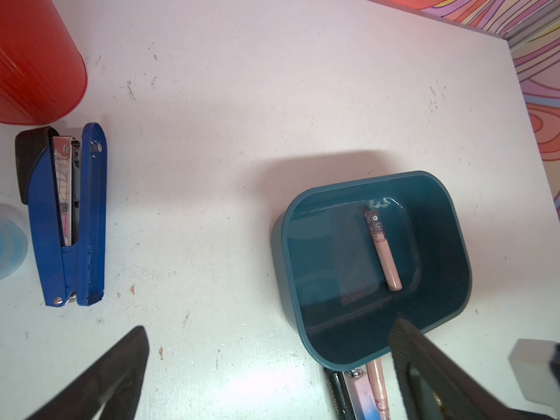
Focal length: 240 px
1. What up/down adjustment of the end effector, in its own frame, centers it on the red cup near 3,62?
Up 9.8 centimeters.
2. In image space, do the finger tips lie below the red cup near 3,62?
Yes.
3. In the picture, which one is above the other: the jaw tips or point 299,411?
The jaw tips.
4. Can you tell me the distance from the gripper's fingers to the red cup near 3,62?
Approx. 24.1 centimeters.
